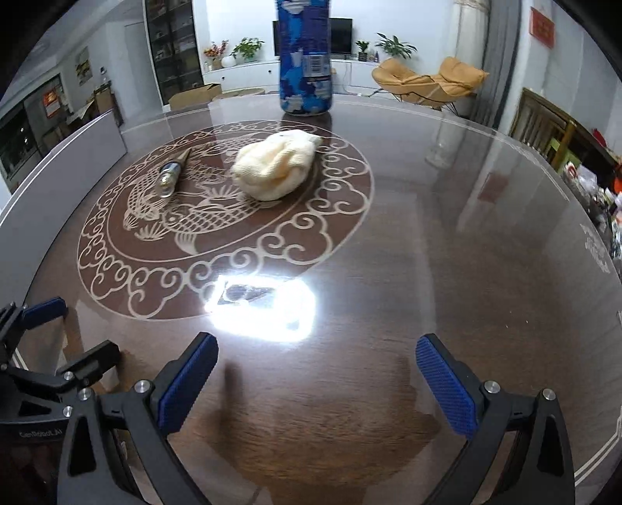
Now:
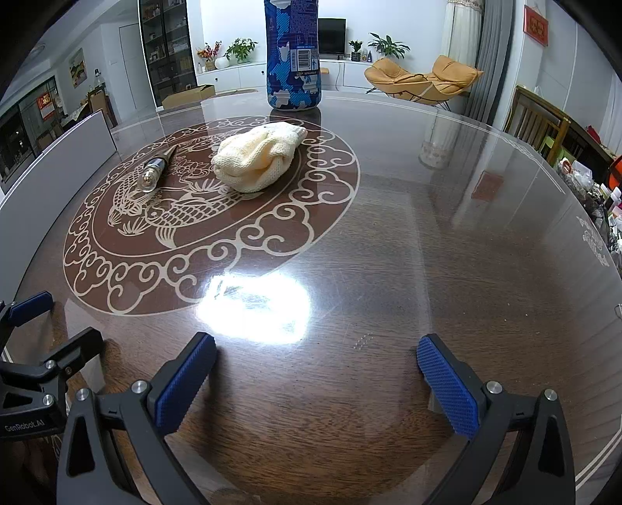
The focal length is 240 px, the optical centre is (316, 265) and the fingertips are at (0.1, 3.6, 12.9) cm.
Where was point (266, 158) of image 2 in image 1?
[285, 168]
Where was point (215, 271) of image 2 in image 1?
[238, 279]
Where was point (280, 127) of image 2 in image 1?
[297, 136]
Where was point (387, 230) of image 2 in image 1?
[398, 238]
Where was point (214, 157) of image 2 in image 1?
[234, 165]
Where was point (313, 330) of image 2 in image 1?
[332, 334]
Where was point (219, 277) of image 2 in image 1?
[242, 284]
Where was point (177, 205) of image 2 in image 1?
[196, 211]
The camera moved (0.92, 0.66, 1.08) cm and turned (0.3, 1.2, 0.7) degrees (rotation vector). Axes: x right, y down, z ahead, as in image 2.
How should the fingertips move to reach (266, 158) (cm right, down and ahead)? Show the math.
Match in image 1: (285, 168)
Lens distortion: too large to triangulate
Estimated depth ~ 18.0 cm
Right of the camera ~ -4.1 cm
Down from the camera ~ -8.8 cm
From the fingertips = (right, down, depth) - fingertips = (-4.1, -8.8, 18.0) - (0.1, 3.6, 12.9) = (-4.2, -12.4, 5.1) cm
If I closed now, would that point be between the fingertips? no
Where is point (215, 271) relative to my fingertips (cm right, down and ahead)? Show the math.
Match in image 1: (238, 279)
Lens distortion: too large to triangulate
Estimated depth ~ 14.7 cm
Right of the camera ~ -6.6 cm
Down from the camera ~ 0.4 cm
From the fingertips = (right, down, depth) - fingertips = (-6.6, 0.4, 14.7) - (0.1, 3.6, 12.9) = (-6.7, -3.2, 1.8) cm
If I closed now, would that point be between the fingertips? no
